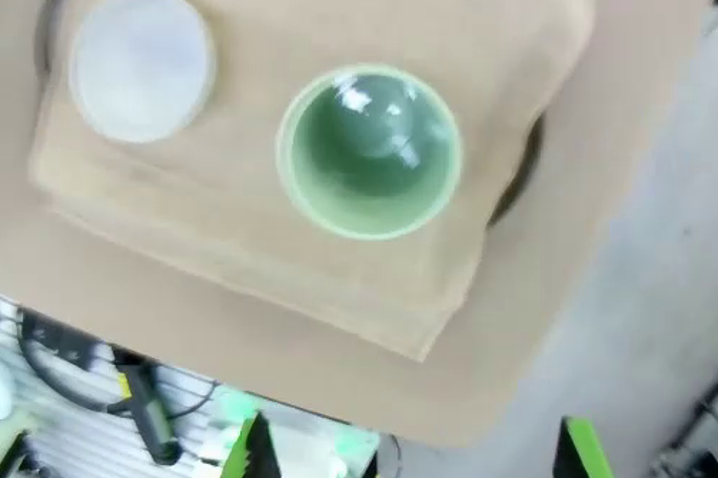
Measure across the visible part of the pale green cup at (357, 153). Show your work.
True span: about 9.1 cm
Opposite edges: (278, 153), (462, 153)
Span in pixels = 462 - 278 = 184 px
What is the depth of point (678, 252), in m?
1.448
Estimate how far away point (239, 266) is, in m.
0.448
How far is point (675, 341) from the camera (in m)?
1.591
